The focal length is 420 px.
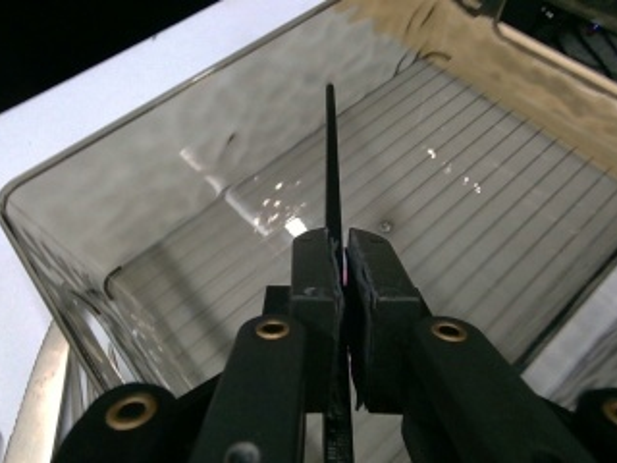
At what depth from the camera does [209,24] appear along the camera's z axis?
12.14 inches

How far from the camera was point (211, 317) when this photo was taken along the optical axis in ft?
0.643

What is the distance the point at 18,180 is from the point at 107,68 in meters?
0.179

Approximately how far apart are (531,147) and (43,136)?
11.63 inches

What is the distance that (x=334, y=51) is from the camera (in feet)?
0.717

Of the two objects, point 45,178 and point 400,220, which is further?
point 400,220

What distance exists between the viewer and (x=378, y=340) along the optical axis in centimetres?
7.4

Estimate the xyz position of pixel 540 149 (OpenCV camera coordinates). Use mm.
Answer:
(130, -46, 238)

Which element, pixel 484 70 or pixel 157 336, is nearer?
pixel 157 336

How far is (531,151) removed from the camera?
23.7 centimetres

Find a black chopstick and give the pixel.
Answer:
[330, 163]

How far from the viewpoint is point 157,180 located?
7.55 inches

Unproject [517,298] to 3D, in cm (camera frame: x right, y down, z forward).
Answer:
(9.6, 3.1, 19.5)

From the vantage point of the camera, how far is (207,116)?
188 millimetres

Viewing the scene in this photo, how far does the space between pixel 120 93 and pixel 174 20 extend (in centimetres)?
9.2

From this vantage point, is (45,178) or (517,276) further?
(517,276)

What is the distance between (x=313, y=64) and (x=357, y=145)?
5.3 centimetres

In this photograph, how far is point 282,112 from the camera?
0.726 feet
